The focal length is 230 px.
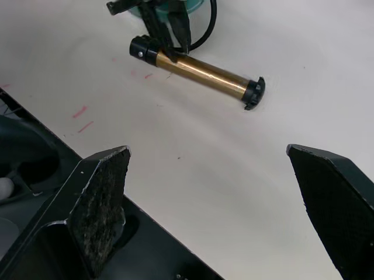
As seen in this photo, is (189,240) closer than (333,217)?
No

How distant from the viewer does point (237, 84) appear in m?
0.290

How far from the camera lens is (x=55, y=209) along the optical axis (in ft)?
0.188

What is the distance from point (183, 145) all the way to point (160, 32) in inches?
5.41

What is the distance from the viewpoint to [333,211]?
72mm

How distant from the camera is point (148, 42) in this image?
0.298 metres

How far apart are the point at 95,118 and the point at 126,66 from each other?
0.089m

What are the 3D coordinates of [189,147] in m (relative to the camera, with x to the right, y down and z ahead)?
(0.002, 0.011, 0.277)

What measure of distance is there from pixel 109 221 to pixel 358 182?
0.258 feet

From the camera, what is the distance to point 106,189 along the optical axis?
2.95 inches

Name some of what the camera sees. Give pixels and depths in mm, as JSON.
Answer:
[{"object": "hand pump", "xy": [202, 73], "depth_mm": 295}]

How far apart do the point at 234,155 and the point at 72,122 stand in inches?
7.92

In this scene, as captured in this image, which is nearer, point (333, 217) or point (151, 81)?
point (333, 217)

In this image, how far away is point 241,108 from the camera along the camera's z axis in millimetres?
309

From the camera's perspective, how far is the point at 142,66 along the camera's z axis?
319 millimetres

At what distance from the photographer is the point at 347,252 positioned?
2.61 inches

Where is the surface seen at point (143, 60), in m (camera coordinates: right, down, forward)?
(-0.060, -0.106, 0.307)

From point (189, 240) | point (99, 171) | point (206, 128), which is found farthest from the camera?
point (206, 128)
